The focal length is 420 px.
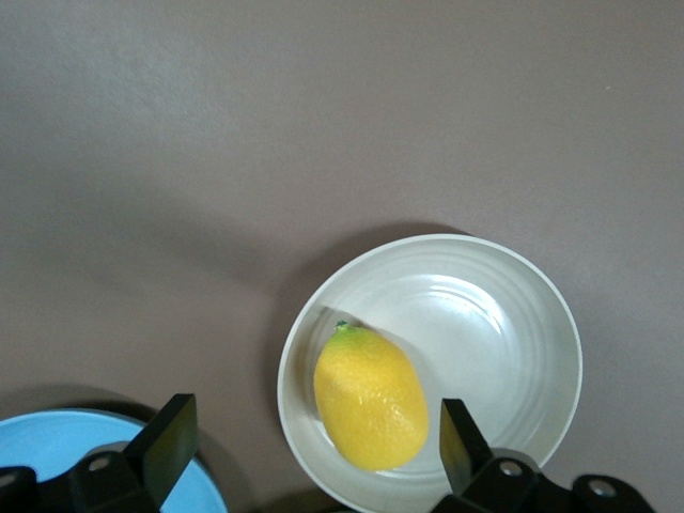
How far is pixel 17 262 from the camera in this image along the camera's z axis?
25.3 centimetres

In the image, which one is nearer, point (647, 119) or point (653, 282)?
point (647, 119)

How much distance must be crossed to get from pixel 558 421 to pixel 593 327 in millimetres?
71

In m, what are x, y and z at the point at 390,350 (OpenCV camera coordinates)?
(0.026, 0.052, 0.241)

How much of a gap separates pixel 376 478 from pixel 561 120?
0.882 ft

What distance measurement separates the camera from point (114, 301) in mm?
262

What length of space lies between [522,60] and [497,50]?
1.7cm

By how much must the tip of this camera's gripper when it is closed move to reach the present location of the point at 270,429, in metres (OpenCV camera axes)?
(-0.041, 0.055, 0.123)

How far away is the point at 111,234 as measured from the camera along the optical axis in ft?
0.835

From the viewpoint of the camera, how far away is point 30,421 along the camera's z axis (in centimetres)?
25.4

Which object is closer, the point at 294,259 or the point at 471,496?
the point at 471,496

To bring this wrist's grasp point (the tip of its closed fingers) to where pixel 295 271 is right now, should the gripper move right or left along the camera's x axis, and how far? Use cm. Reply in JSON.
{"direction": "left", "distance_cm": 2.2}

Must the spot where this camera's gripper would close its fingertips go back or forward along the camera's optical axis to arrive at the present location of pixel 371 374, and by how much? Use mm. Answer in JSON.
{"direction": "forward", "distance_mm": 62}

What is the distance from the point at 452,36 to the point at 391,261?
0.141 m

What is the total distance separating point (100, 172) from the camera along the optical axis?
24.8cm

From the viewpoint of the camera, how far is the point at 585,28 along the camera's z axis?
0.834 feet

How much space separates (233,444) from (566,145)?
300 mm

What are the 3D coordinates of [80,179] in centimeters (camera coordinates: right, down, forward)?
(-15.9, -4.9, 24.7)

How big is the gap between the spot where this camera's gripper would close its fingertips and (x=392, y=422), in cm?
7.6

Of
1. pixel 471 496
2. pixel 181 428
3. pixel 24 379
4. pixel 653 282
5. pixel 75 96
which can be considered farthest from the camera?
pixel 653 282

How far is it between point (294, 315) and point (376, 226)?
80 millimetres

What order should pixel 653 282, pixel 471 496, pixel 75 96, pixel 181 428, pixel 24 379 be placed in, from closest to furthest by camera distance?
pixel 471 496, pixel 181 428, pixel 75 96, pixel 24 379, pixel 653 282

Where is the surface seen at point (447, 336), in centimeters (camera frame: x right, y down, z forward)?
(6.8, 5.0, 27.8)

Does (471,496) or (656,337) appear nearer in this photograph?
(471,496)

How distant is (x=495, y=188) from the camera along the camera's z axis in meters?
0.268

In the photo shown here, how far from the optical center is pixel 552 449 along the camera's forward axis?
0.278m

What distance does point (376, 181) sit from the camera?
261 millimetres
